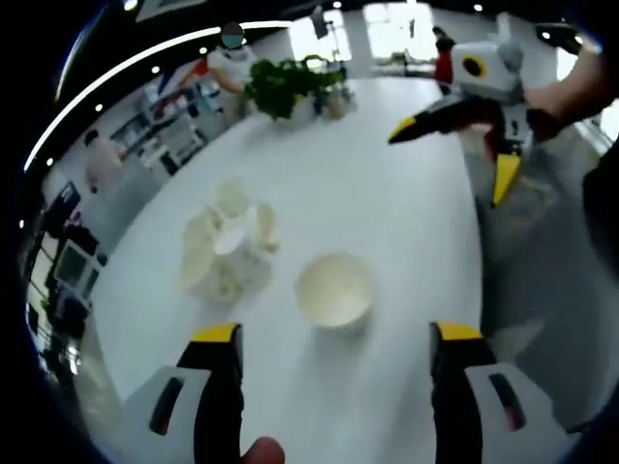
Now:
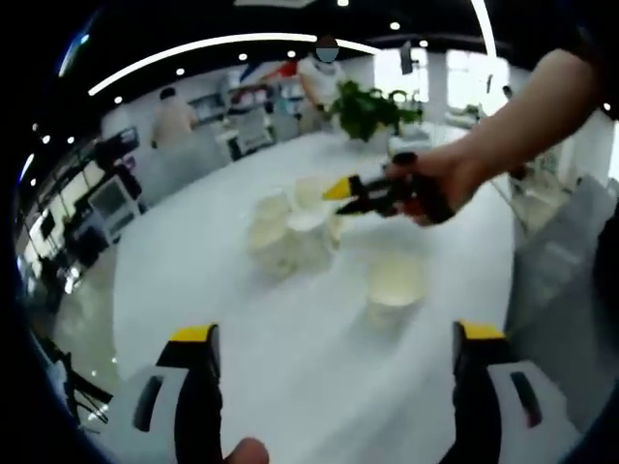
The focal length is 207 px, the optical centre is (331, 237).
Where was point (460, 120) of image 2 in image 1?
[387, 69]
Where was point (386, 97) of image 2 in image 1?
[299, 66]
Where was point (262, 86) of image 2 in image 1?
[181, 91]
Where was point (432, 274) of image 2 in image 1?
[383, 251]
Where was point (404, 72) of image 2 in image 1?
[319, 37]
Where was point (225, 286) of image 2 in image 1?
[187, 326]
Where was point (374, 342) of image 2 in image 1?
[338, 348]
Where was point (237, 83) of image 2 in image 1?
[156, 97]
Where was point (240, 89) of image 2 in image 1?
[160, 101]
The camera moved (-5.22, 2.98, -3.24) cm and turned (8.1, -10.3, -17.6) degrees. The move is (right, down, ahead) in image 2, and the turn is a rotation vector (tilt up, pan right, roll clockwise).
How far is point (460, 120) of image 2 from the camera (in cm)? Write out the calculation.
In image 1: (387, 69)
Lens distortion: too large to triangulate
Depth by eye: about 233.9 cm
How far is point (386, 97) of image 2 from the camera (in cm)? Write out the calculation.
In image 1: (299, 66)
Lens distortion: too large to triangulate
Depth by eye: about 64.5 cm
